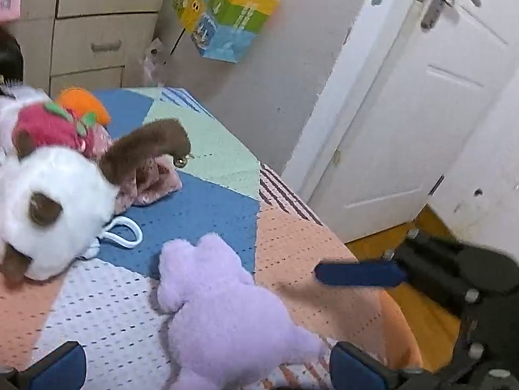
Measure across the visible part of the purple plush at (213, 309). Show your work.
Physical size: about 10.1 cm
Opposite edges: (178, 239), (250, 383)
Size in pixels = sqrt((250 - 178)^2 + (383 - 239)^2) = 161 px
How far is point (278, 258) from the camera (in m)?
0.32
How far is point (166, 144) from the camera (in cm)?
23.6
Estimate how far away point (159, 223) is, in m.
0.30
